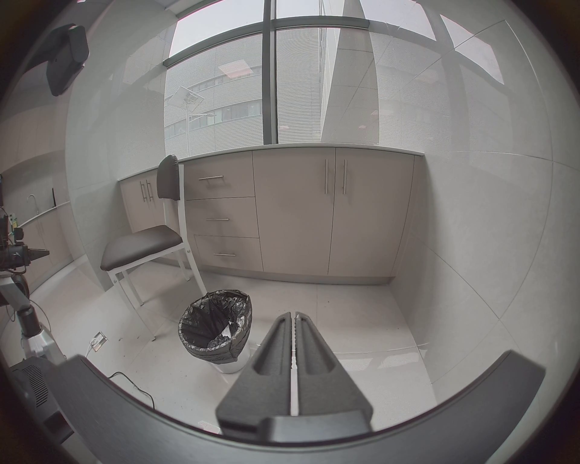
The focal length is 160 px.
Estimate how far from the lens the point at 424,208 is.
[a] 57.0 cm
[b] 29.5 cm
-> [a] 57.0 cm
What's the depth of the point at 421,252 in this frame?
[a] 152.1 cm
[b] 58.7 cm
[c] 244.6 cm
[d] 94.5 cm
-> [b] 58.7 cm
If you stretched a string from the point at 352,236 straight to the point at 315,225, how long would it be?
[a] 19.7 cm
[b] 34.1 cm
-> [a] 19.7 cm
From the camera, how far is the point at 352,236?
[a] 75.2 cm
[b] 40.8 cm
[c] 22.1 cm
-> [a] 75.2 cm
